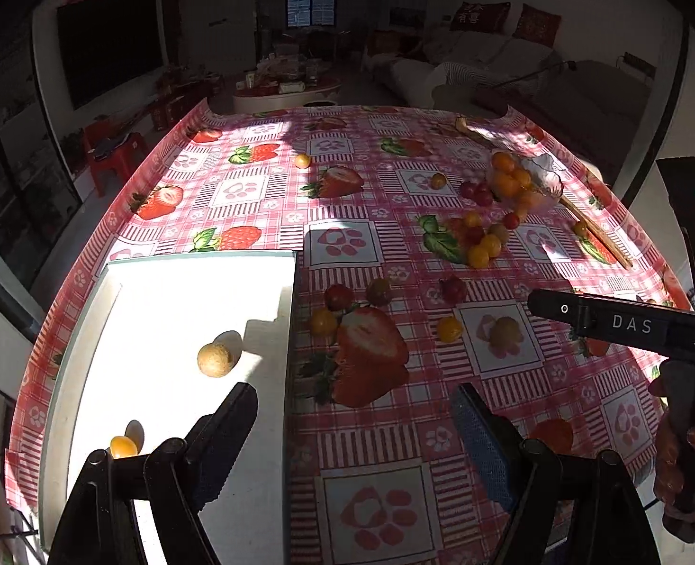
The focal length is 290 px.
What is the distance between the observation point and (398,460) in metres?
0.163

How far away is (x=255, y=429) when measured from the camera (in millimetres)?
171

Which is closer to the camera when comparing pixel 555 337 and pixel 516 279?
pixel 555 337

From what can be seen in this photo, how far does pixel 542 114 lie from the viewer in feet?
2.923

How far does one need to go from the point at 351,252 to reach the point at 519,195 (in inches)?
9.62

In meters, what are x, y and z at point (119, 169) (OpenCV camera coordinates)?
(-1.527, -0.802, 1.420)

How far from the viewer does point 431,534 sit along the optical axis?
12.7cm

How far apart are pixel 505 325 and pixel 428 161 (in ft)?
1.032

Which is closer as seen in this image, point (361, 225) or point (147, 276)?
point (147, 276)

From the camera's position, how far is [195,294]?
0.243 m

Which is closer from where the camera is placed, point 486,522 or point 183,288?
point 486,522

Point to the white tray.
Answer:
[85, 325]

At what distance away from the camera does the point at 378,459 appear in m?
0.164

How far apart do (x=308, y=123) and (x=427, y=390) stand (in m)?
0.542

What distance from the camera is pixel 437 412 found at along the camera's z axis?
0.185 metres

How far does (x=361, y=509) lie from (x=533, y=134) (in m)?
0.772

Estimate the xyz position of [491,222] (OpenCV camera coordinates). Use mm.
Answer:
(181, -79, 332)

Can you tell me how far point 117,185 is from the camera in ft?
5.115
